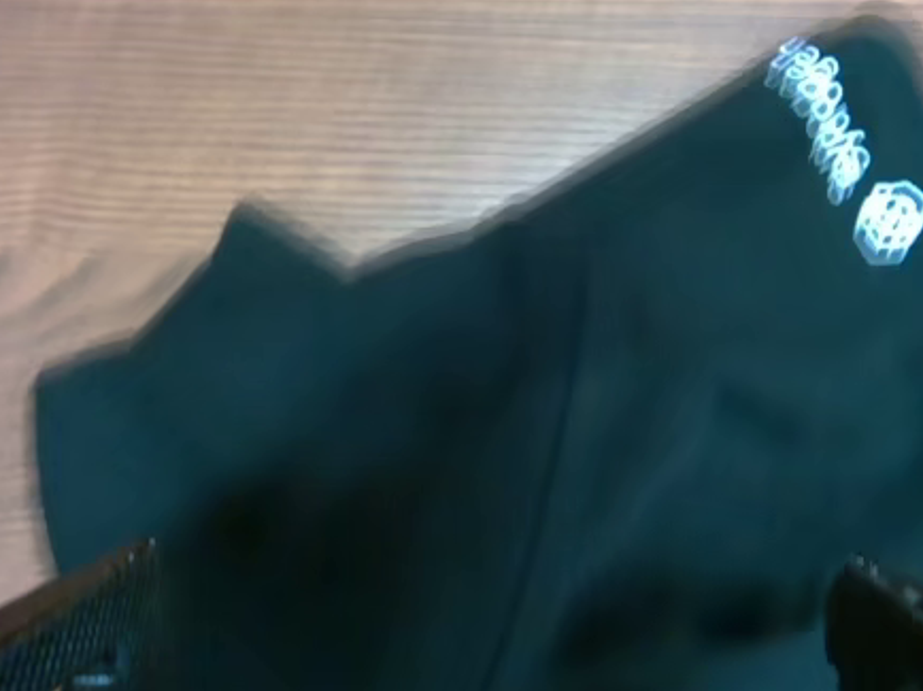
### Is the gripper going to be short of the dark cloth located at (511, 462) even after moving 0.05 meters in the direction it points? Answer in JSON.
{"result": true}

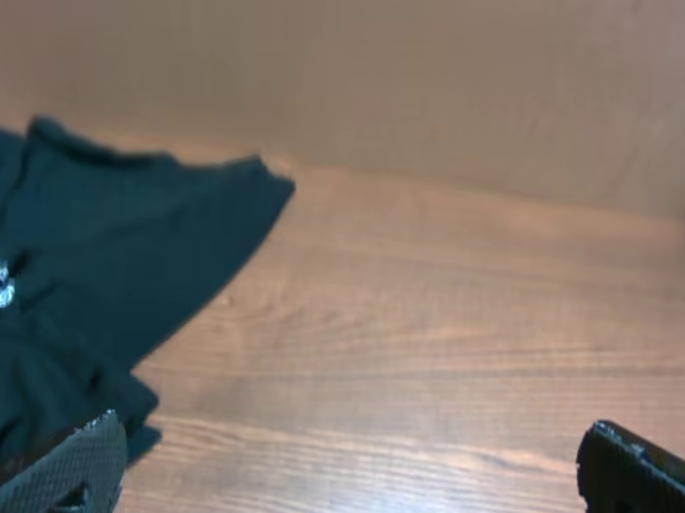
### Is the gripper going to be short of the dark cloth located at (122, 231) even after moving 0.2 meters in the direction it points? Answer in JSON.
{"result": true}

